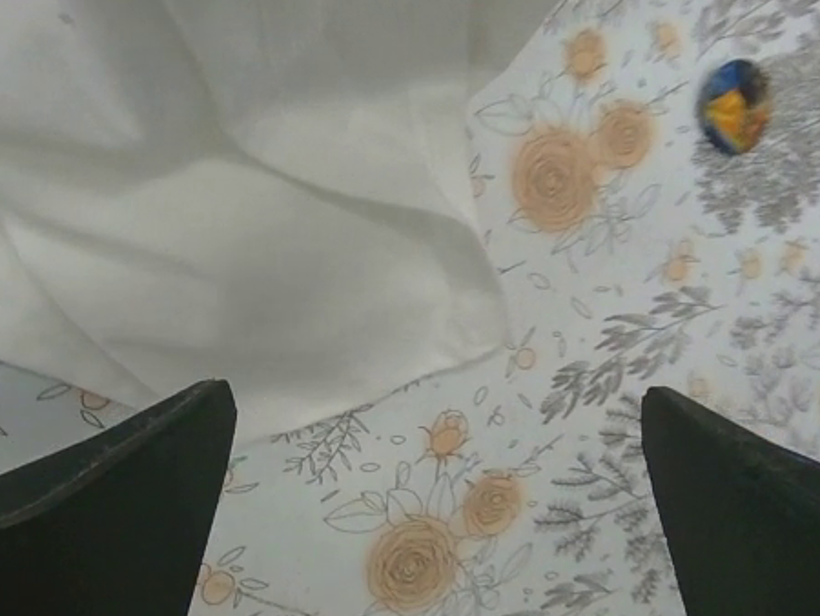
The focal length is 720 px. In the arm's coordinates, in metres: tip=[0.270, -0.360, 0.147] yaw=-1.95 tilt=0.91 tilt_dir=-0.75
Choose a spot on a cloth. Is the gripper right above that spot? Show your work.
Cloth: pixel (170, 99)
Spot straight below the gripper: (292, 349)
Error right in the image ≈ -0.042 m
Error up in the image ≈ 0.087 m
Image right, in the arm's axes = (cos(yaw), sin(yaw)) = (cos(-1.95), sin(-1.95)) = (-0.370, -0.929)
Image up, in the arm's axes = (-sin(yaw), cos(yaw)) = (0.929, -0.370)
Move = error right × image right + error up × image up = -0.042 × (-0.370, -0.929) + 0.087 × (0.929, -0.370) = (0.096, 0.007) m
New position = tip + move = (0.270, -0.360) + (0.096, 0.007) = (0.366, -0.353) m
Length of the move = √(0.096² + 0.007²) = 0.096 m
Lined up (within 0.02 m)? 0.096 ≥ 0.02, so no
